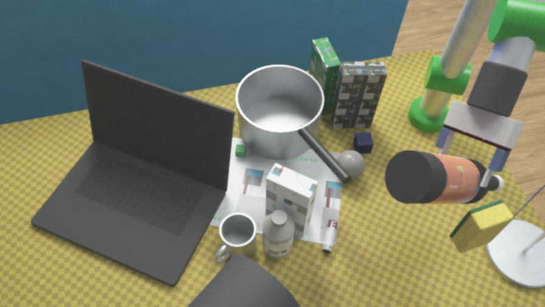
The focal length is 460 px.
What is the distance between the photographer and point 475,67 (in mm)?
2364

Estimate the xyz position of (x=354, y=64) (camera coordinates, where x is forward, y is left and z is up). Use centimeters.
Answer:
(101.6, -18.0, 19.6)

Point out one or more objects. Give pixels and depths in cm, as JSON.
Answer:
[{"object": "pot", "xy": [283, 110], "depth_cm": 117.3}, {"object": "bottle", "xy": [437, 179], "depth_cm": 63.4}, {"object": "box", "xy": [357, 94], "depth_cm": 104.8}, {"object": "mug", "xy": [236, 234], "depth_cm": 97.8}]

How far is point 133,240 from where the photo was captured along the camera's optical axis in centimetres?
95.7

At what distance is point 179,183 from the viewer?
40.77 inches

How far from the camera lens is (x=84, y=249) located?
3.148ft

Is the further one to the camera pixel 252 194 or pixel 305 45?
pixel 305 45

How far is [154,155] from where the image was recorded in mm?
1045

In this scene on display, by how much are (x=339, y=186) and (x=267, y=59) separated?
576mm

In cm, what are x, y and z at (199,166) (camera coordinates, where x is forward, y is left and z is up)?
(101.2, 16.0, -2.9)

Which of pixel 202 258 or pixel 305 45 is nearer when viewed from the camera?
pixel 202 258

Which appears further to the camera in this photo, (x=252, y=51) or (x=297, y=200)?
(x=252, y=51)

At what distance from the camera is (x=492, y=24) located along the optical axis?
716 mm

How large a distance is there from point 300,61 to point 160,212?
74.5cm

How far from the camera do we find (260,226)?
99.4 cm

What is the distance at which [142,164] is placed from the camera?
3.487 feet

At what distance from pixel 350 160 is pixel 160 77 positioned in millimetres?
690

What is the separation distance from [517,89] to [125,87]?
2.369 feet
